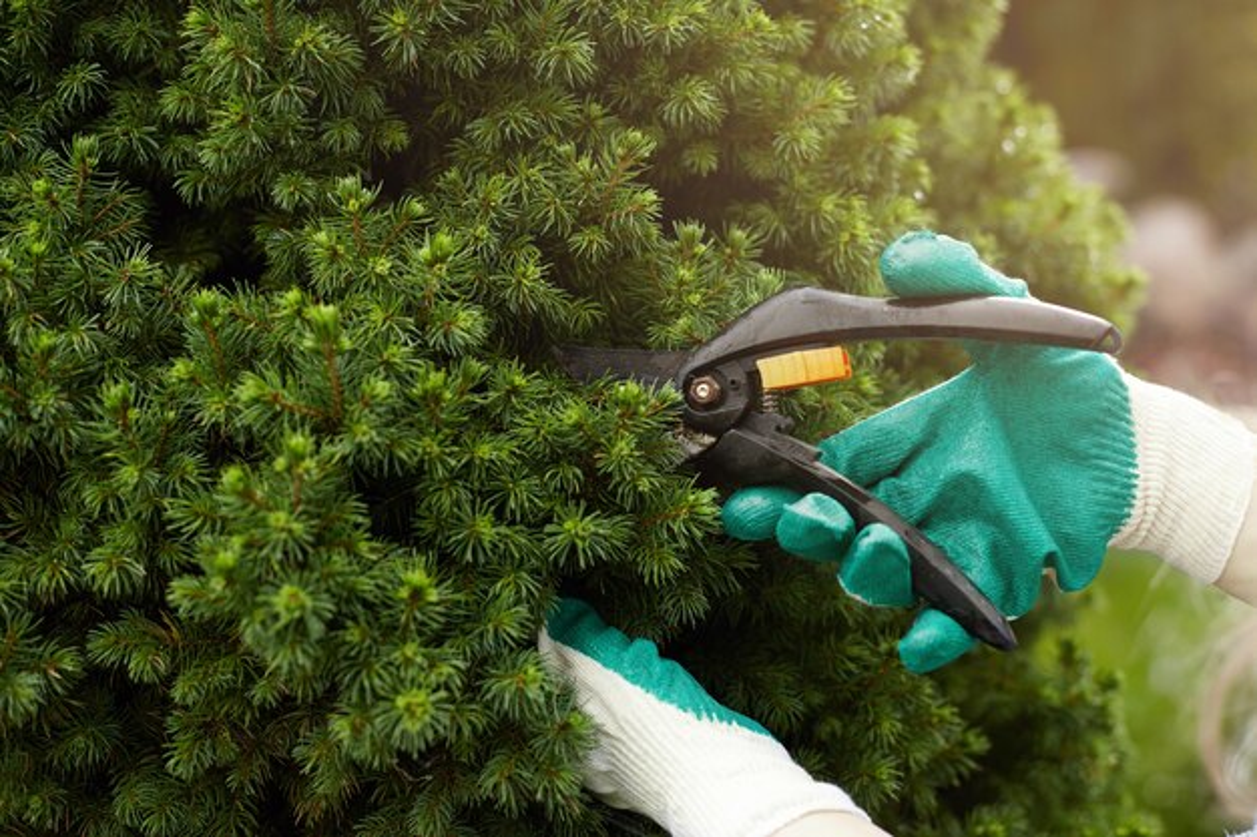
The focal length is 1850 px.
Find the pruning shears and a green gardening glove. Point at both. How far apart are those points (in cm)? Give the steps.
Pruning shears: pixel (810, 360), depth ≈ 64.7 cm
Green gardening glove: pixel (1013, 470), depth ≈ 67.4 cm
Difference across the image ≈ 8.6 cm
Depth difference = 67.4 - 64.7 = 2.7 cm
Distance = sqrt(difference across the image^2 + depth difference^2) = sqrt(8.6^2 + 2.7^2) = 9.0 cm
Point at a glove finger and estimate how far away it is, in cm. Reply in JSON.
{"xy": [942, 269], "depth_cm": 64.0}
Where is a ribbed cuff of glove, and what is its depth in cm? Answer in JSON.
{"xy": [1187, 480], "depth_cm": 68.1}
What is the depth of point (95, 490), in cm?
63.5
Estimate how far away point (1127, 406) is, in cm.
67.4
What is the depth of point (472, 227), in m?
0.663
